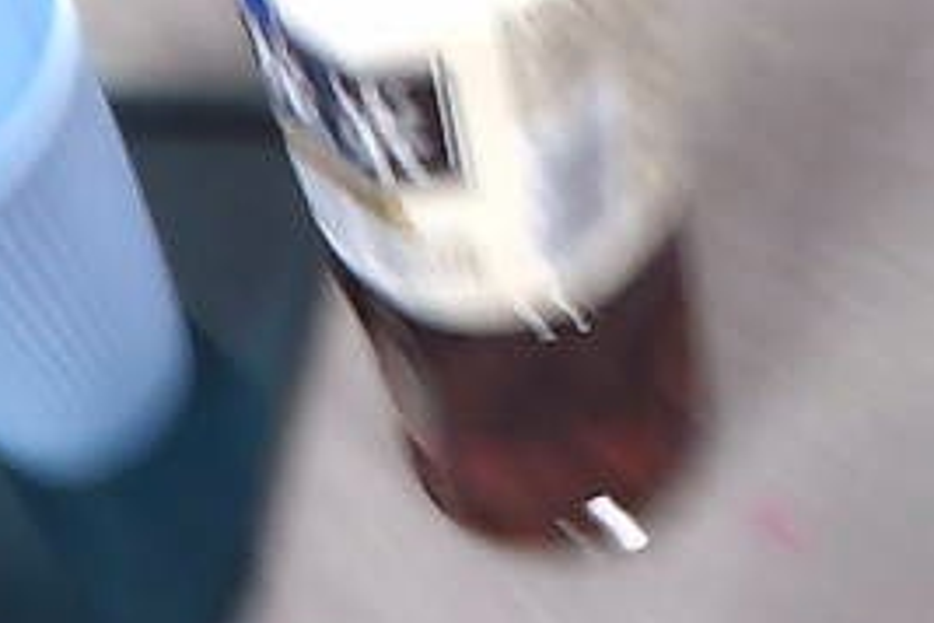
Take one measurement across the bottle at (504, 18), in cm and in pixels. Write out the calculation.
Physical size ≈ 5.7 cm
Endpoints: (250, 33), (658, 9)
Apparent size = √((658 − 250)² + (33 − 9)²) = 409 px
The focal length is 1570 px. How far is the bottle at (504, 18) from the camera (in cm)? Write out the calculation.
Depth = focal length × physical size ÷ apparent size = 1570 × 5.7 ÷ 409 = 21.9 cm
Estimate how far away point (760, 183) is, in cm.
36.6
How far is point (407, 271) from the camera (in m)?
0.25
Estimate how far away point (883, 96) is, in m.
0.37
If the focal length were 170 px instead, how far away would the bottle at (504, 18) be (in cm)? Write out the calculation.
Depth = focal length × physical size ÷ apparent size = 170 × 5.7 ÷ 409 = 2.4 cm
